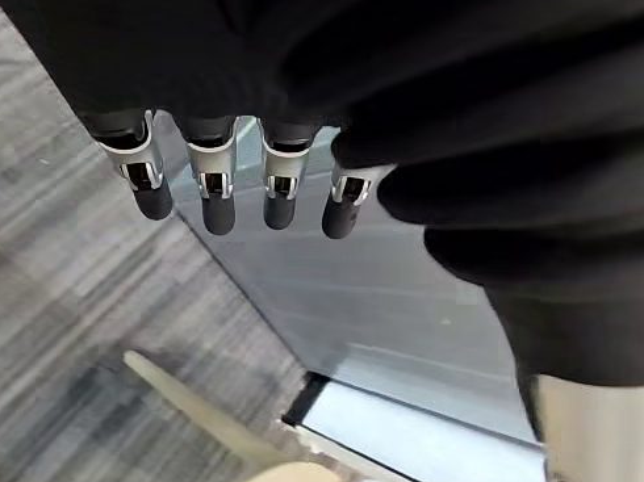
In the comparison between the spot at pixel x=510, y=219 and the spot at pixel x=421, y=367, the closer to the camera is the spot at pixel x=510, y=219.
In the comparison between the spot at pixel x=358, y=340 and the spot at pixel x=417, y=322, the closer to the camera is the spot at pixel x=417, y=322.
From where the picture was taken, the spot at pixel x=24, y=231 is about 53.9 centimeters away.
The spot at pixel x=8, y=353 is at a depth of 51.9 centimeters.
In this image, the depth of the spot at pixel x=67, y=378 is roughly 56.7 centimeters.
